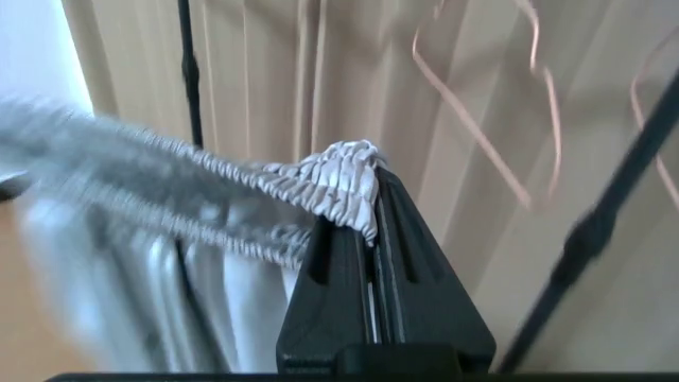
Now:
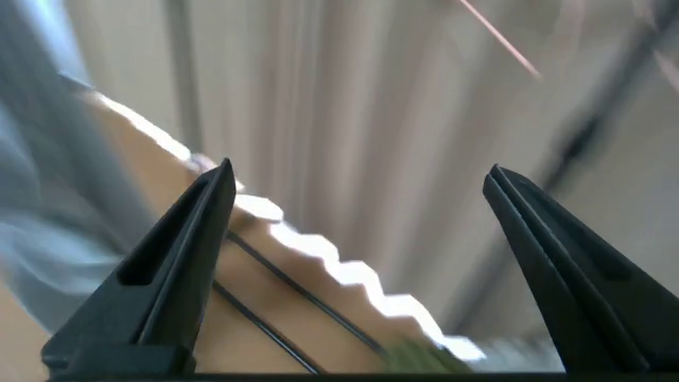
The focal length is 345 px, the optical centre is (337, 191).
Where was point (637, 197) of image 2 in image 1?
[651, 269]
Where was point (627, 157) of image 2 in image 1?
[633, 230]
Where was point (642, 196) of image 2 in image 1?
[656, 268]
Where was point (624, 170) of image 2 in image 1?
[632, 242]
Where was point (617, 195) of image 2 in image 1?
[631, 267]
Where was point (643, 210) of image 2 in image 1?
[660, 282]
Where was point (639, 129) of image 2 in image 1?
[640, 203]
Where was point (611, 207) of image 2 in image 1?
[626, 279]
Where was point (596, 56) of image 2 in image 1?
[586, 137]
